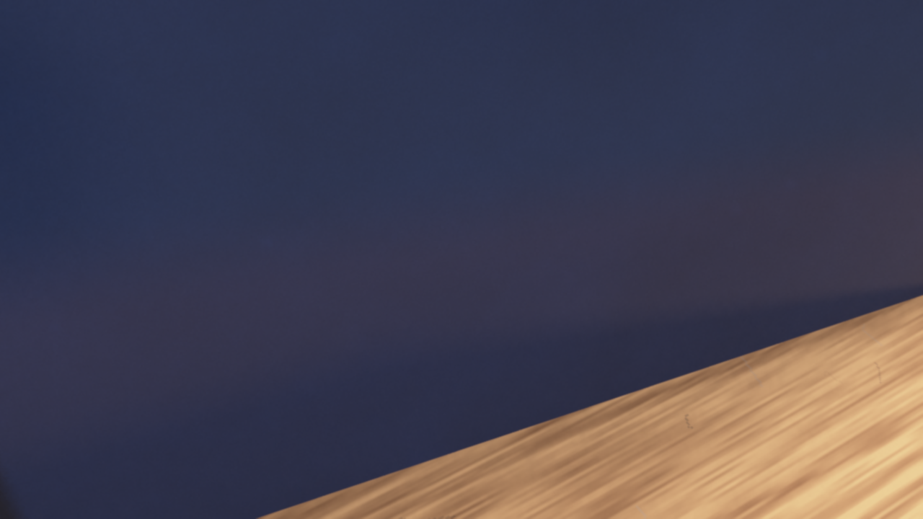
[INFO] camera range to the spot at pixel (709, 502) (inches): 11.3
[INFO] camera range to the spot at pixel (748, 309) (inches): 12.2
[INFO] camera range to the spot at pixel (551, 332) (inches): 10.9
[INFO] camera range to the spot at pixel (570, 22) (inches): 8.3
